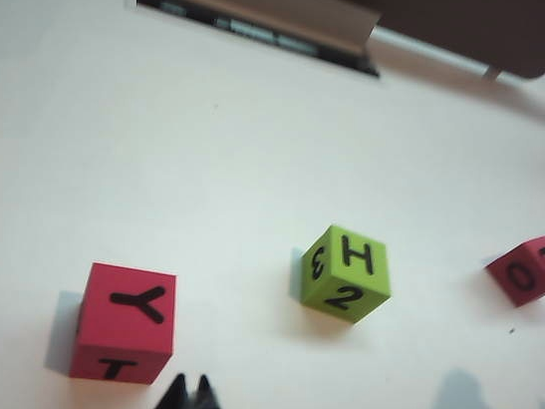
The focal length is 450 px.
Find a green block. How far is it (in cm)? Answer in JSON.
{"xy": [344, 267], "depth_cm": 33.8}
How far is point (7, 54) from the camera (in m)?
0.42
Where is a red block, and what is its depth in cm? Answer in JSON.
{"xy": [128, 309], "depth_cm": 25.2}
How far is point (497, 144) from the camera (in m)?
0.70
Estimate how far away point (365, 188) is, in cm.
50.0
